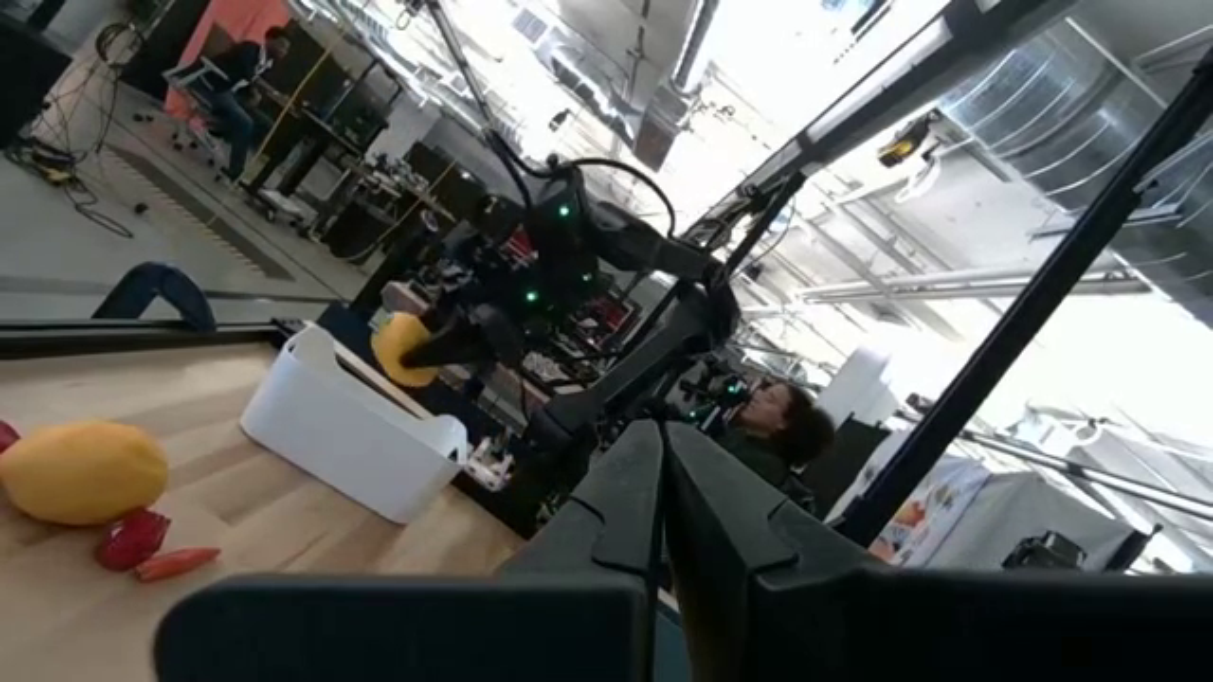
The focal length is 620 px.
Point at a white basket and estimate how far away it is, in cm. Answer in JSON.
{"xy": [389, 455], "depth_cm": 55.2}
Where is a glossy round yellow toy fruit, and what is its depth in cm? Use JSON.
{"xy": [402, 334], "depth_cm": 55.6}
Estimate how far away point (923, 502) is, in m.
3.351
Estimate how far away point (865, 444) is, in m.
3.801
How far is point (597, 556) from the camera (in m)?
0.061
